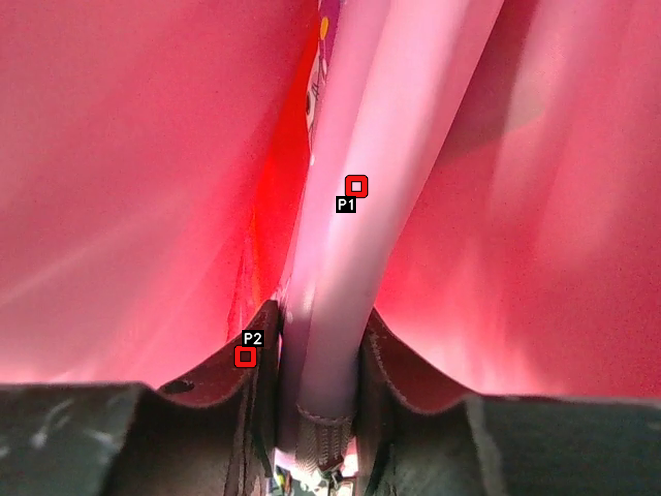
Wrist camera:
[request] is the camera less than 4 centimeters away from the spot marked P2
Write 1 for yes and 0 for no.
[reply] 0
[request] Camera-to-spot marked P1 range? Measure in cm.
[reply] 9.2 centimeters.
